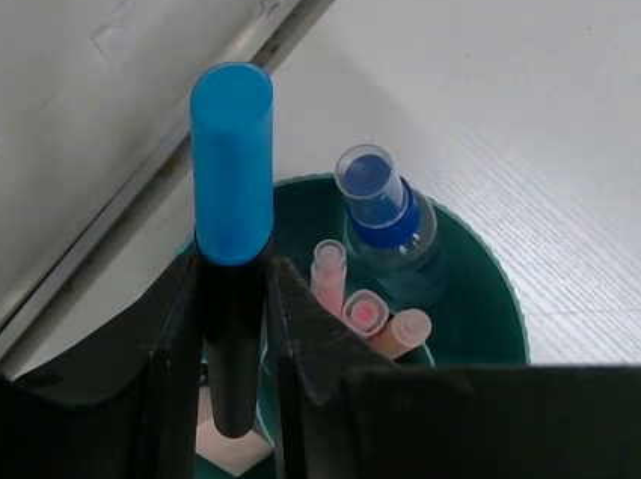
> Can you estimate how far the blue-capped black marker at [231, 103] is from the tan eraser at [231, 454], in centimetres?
17
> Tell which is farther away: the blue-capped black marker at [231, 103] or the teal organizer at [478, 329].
teal organizer
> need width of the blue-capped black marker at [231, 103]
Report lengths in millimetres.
14
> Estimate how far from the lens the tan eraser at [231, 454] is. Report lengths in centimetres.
23
